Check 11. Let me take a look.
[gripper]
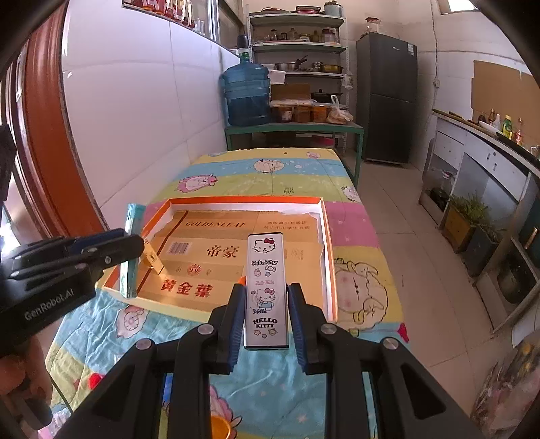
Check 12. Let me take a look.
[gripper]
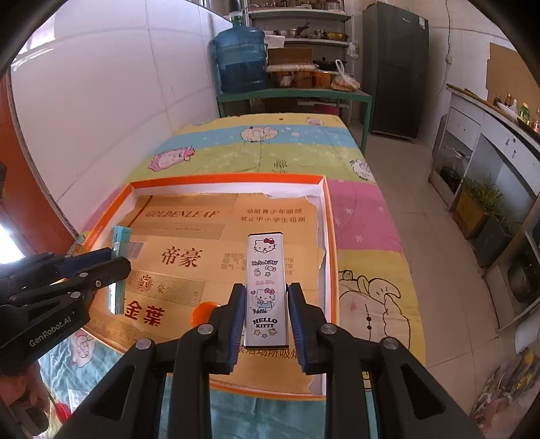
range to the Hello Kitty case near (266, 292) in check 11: 12 cm
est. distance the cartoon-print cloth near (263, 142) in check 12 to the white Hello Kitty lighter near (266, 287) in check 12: 36 cm
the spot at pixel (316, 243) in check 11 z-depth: 30 cm
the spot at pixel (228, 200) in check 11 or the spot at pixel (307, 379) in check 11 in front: the spot at pixel (307, 379) in check 11
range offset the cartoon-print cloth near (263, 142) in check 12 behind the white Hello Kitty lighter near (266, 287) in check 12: 28 cm
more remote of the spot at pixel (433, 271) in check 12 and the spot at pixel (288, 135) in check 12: the spot at pixel (433, 271) in check 12
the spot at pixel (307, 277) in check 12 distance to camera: 18 cm
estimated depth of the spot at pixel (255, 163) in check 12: 34 cm
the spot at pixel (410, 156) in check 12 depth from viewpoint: 143 cm
